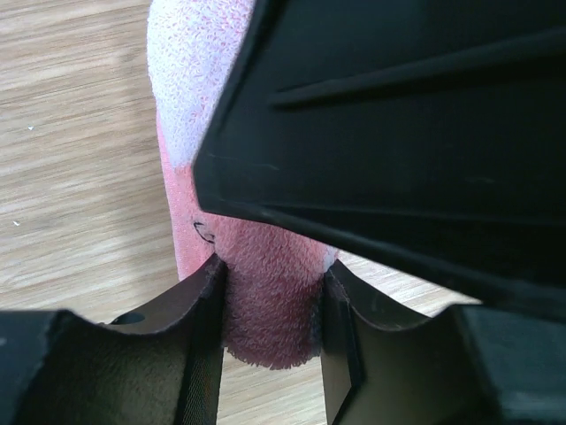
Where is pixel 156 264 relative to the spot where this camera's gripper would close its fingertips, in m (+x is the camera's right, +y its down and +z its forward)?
(-0.056, 0.005, 0.011)

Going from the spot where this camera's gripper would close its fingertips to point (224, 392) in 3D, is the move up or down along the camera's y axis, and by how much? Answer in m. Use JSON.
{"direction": "down", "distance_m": 0.068}

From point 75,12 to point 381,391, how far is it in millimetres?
186

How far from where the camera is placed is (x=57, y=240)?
0.15 meters

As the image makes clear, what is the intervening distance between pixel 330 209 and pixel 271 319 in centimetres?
5.8

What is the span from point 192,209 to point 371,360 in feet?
0.27

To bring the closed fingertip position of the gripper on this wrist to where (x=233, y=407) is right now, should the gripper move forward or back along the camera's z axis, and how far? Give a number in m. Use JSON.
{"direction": "forward", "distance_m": 0.019}

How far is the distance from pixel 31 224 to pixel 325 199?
0.494 feet

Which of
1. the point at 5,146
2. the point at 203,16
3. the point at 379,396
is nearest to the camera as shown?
the point at 379,396

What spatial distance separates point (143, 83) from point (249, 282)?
10.9cm

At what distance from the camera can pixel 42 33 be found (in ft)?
0.49

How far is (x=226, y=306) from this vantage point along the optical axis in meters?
0.11

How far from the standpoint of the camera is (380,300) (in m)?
0.09

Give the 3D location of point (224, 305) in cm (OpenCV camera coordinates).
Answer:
(-2.0, 3.0, 11.5)

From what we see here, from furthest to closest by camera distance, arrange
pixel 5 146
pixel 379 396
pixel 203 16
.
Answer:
pixel 5 146 > pixel 203 16 > pixel 379 396

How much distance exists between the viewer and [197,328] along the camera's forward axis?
0.08m

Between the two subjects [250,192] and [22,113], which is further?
[22,113]

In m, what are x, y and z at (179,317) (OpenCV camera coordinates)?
(-0.023, 0.022, 0.075)

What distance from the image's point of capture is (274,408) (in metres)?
0.17

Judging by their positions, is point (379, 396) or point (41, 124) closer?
point (379, 396)

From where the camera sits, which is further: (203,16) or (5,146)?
(5,146)

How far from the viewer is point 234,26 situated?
0.314 ft

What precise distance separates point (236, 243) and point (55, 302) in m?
0.11

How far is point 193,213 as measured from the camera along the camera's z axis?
0.12m

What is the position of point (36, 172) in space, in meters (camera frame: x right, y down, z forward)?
(-0.109, -0.019, 0.152)

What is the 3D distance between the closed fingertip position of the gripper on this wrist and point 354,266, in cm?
4.7

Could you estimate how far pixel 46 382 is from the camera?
3.2 cm
